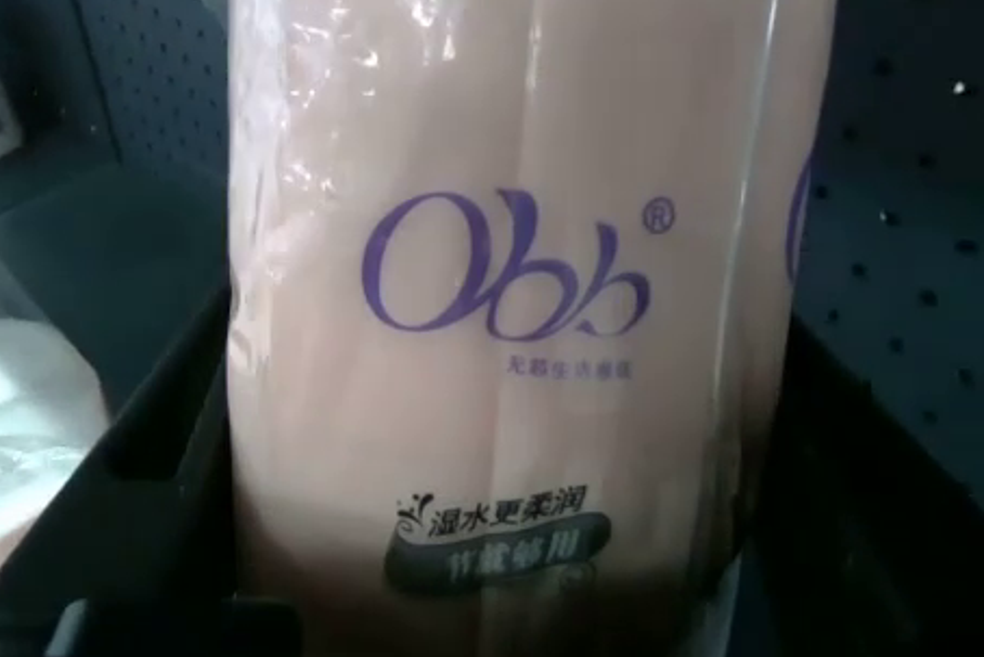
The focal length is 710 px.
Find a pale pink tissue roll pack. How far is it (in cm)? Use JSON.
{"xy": [527, 70], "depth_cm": 6.3}
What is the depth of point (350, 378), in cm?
7.2
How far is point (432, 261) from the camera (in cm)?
6.8
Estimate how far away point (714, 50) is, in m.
0.066
